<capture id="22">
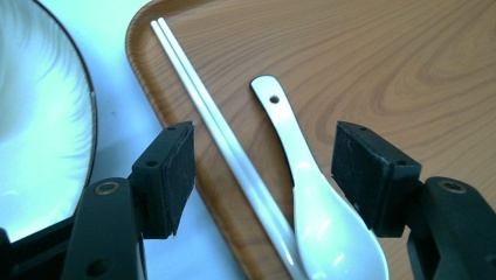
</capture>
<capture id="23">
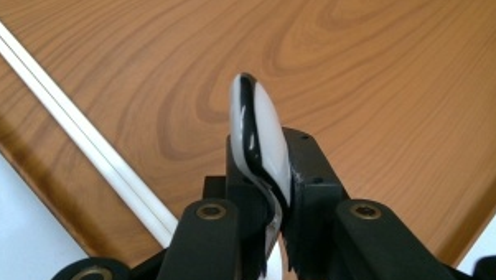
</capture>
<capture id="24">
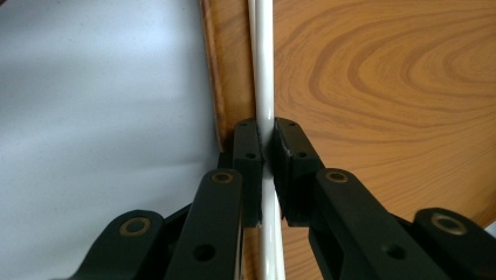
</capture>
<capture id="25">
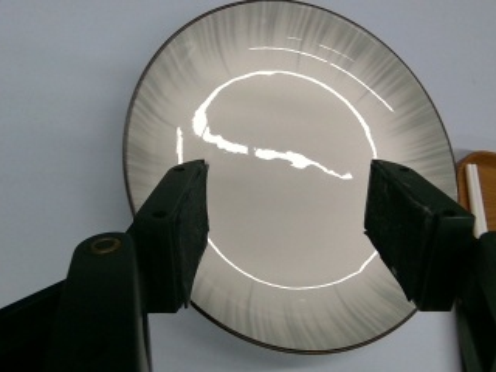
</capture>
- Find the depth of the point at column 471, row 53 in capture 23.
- I'd say 241 millimeters.
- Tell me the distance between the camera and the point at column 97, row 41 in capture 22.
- 152 millimeters.
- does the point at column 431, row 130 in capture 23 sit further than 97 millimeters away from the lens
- yes
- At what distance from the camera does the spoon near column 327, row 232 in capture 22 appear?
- That's 135 millimeters.
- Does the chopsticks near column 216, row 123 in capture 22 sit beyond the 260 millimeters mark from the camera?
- no
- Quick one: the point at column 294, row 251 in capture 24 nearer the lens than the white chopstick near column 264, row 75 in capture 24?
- no
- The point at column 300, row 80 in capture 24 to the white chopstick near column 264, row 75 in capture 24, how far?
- About 30 millimeters apart.
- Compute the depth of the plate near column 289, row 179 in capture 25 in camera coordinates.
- Roughly 171 millimeters.
